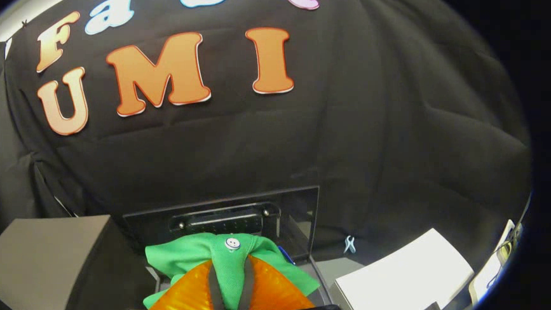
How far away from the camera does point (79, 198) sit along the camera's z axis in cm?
77.2

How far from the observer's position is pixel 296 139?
0.893 meters

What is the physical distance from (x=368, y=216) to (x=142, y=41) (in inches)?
59.03

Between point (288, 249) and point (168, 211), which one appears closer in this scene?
point (168, 211)

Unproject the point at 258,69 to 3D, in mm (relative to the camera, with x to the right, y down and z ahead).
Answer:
(-47, -381, 747)

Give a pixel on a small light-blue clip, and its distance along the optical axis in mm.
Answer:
[349,246], 1194 mm

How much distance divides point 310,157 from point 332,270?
2.830ft

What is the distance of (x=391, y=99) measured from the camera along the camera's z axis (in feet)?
2.940

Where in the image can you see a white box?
(403, 287)

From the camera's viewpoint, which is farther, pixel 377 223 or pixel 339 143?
pixel 377 223

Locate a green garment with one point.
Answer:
[194, 254]

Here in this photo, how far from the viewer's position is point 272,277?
0.336 ft

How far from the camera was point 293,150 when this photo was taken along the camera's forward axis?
2.980ft

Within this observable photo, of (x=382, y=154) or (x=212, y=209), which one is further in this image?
(x=382, y=154)

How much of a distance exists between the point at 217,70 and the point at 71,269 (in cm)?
80.1

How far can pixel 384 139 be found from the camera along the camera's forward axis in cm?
96.7

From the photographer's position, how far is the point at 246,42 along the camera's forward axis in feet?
2.276

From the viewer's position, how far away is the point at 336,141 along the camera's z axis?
94.4 centimetres

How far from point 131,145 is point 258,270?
33.41 inches

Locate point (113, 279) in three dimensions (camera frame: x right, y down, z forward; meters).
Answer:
(-0.273, 0.251, 0.215)

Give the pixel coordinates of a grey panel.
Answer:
(41, 262)
